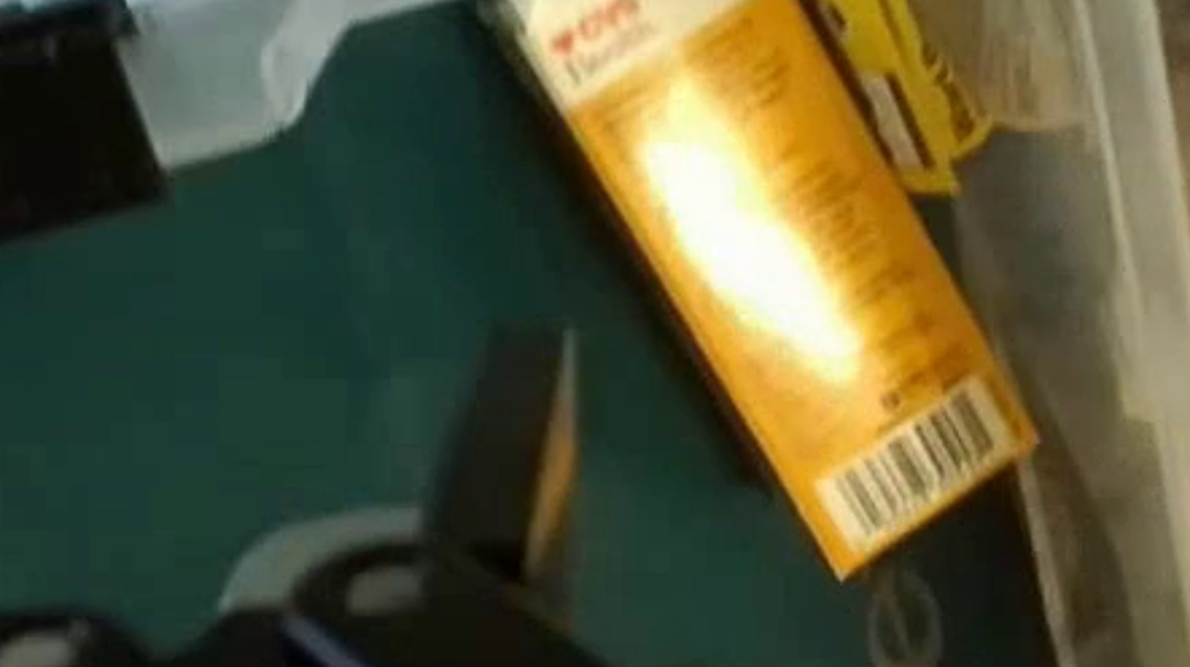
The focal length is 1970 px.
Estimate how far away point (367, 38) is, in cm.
37.8
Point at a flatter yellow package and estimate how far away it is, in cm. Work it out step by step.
Position in the image: (693, 84)
Opposite edges: (668, 296), (888, 167)
Apparent size = sqrt((888 - 668)^2 + (296 - 167)^2) = 255 px
Actual size ≈ 4.9 cm
Depth = focal length * actual size / apparent size = 1970 * 4.9 / 255 = 37.9 cm
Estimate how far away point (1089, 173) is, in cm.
29.9
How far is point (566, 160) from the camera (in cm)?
40.7
